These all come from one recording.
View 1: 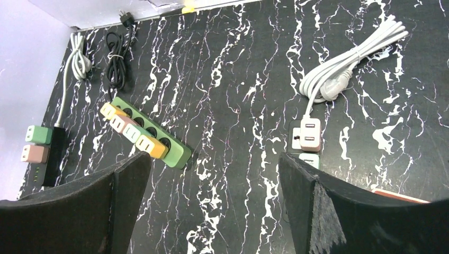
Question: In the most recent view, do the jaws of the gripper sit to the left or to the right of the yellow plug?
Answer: right

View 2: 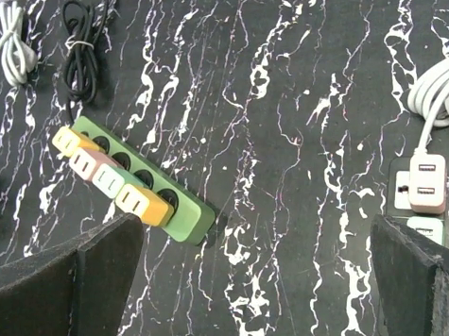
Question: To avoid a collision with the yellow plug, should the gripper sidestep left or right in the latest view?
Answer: right

